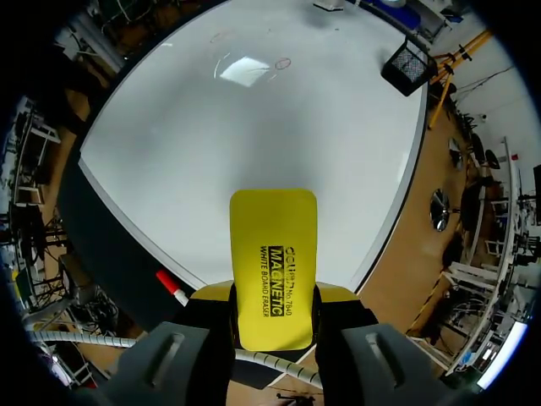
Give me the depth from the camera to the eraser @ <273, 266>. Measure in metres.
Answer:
0.094 metres
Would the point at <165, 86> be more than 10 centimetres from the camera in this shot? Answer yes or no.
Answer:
Yes
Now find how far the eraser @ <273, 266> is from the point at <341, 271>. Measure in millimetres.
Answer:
160 millimetres
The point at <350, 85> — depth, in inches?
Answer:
8.9 inches
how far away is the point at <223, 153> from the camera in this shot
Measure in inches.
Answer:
8.3 inches
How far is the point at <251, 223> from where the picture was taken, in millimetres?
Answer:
95 millimetres
